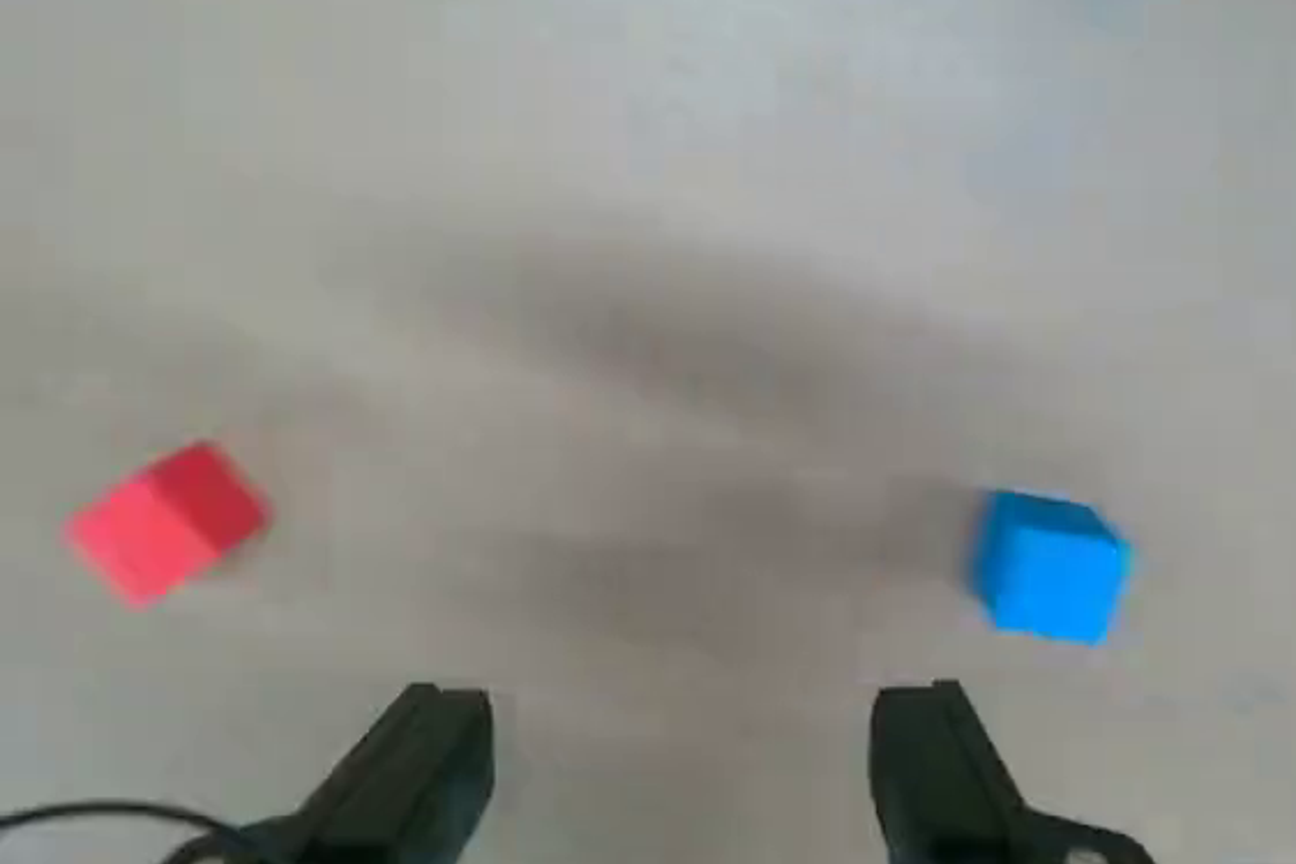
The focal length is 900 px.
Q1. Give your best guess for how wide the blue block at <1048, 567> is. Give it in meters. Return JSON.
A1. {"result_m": 0.054}

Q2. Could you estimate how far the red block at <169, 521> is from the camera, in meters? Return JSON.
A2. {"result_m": 0.270}

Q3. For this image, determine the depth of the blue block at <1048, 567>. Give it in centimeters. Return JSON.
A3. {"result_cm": 27.6}

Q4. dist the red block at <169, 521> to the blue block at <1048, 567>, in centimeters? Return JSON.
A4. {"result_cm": 27.0}

